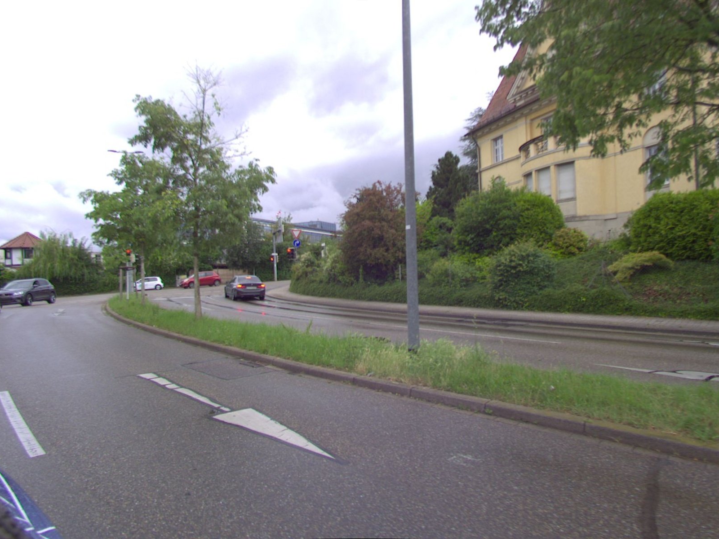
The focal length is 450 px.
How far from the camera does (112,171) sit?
55.2 feet

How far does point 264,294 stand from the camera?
84.4 ft

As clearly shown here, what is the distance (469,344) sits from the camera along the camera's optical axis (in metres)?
9.46

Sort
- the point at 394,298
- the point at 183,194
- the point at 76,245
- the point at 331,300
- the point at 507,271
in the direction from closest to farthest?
1. the point at 183,194
2. the point at 507,271
3. the point at 394,298
4. the point at 331,300
5. the point at 76,245

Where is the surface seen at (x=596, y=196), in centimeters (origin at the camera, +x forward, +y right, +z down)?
(2149, 1142, -343)

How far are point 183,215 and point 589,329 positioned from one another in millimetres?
11737

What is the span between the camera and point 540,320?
528 inches

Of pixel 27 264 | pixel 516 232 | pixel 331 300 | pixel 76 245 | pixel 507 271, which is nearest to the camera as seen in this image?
pixel 507 271

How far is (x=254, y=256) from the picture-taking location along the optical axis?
5725 centimetres

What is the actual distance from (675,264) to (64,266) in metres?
57.0

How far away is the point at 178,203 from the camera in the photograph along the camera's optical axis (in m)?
11.3

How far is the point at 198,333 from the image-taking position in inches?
412

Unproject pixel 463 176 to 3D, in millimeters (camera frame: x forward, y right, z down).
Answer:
(28476, 6608, -5771)

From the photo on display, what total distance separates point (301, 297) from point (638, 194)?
18.6 meters

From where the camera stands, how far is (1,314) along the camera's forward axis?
64.6 ft

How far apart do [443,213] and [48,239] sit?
46034 mm

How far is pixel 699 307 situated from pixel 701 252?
266cm

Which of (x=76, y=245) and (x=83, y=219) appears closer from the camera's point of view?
(x=83, y=219)

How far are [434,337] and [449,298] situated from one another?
820 cm

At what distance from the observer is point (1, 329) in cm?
1366

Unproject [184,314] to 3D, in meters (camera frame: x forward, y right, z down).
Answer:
(13.58, -5.25, 1.30)

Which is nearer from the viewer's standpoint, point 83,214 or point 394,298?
point 83,214
